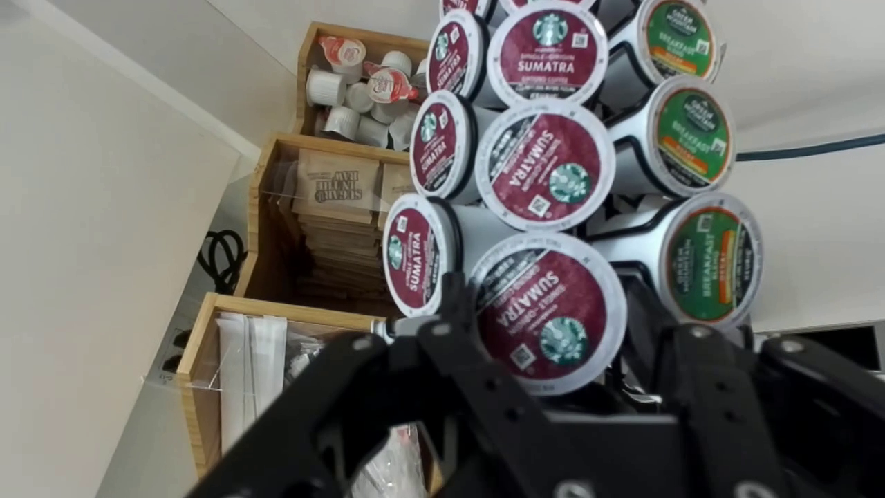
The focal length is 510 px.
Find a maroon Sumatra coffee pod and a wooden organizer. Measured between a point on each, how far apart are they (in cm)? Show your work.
Maroon Sumatra coffee pod: at (554, 315), depth ≈ 14.4 cm
Wooden organizer: at (276, 305), depth ≈ 32.5 cm
Gap across the image ≈ 14.1 cm
Depth gap = 32.5 - 14.4 = 18.1 cm
Straight-line distance = √(gap across the image² + depth gap²) = √(14.1² + 18.1²) = 22.9 cm
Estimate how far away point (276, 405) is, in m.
0.10
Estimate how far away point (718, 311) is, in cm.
16.1
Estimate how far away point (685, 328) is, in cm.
12.8
